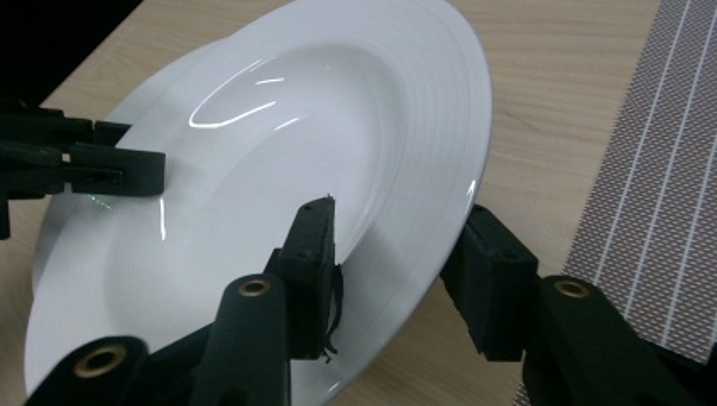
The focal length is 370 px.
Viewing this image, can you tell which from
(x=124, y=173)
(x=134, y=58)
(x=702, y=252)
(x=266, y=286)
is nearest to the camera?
(x=266, y=286)

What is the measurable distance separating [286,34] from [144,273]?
14.3 centimetres

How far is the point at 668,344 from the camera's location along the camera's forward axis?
13.5 cm

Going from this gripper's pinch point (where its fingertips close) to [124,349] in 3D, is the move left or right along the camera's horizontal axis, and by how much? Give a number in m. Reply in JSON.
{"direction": "left", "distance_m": 0.046}

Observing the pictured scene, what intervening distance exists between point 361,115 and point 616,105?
0.13 m

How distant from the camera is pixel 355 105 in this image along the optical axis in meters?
0.17

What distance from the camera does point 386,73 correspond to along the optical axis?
151 mm

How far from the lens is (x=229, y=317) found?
61mm

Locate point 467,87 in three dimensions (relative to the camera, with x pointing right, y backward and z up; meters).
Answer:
(0.030, -0.100, 0.032)

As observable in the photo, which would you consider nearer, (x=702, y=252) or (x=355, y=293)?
(x=355, y=293)

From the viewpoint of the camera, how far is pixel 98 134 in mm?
214

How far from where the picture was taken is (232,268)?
0.563ft

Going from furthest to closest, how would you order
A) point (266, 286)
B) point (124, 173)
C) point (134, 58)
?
point (134, 58), point (124, 173), point (266, 286)

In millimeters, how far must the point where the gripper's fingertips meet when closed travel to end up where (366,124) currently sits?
70

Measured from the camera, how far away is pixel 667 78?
0.18 meters

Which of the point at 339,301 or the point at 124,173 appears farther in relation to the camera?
the point at 124,173

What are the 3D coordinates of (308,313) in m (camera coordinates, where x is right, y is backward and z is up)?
(-0.010, -0.074, -0.022)

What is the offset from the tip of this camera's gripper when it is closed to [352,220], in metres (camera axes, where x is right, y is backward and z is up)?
(-0.011, -0.037, -0.001)

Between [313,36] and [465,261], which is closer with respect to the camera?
[465,261]

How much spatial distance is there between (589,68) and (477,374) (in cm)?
17.3

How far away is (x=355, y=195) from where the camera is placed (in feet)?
0.52

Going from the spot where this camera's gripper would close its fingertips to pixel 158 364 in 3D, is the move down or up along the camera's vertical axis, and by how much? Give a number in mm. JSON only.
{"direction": "down", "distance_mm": 20}

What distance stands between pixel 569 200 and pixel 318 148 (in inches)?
4.77

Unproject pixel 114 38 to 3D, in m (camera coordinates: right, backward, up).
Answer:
(-0.277, -0.414, 0.187)

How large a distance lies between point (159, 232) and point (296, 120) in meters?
0.09

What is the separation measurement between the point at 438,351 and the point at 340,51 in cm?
14.5

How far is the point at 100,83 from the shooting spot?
1.220 ft
